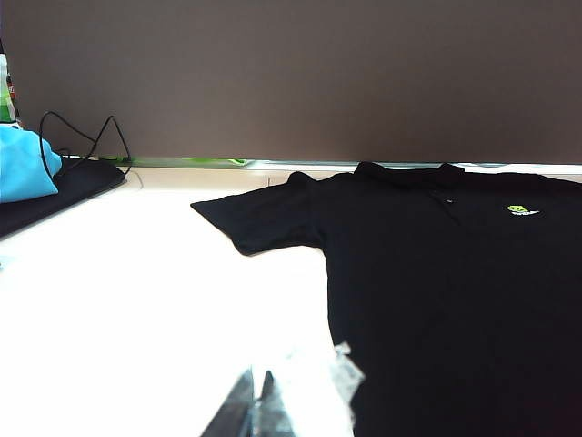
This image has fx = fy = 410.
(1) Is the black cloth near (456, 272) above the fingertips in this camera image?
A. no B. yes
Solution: B
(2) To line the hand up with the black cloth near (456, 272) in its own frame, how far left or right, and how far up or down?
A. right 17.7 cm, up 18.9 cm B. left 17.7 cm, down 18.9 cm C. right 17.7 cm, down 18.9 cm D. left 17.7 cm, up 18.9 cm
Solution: C
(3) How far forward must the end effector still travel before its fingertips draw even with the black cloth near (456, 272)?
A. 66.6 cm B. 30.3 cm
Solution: B
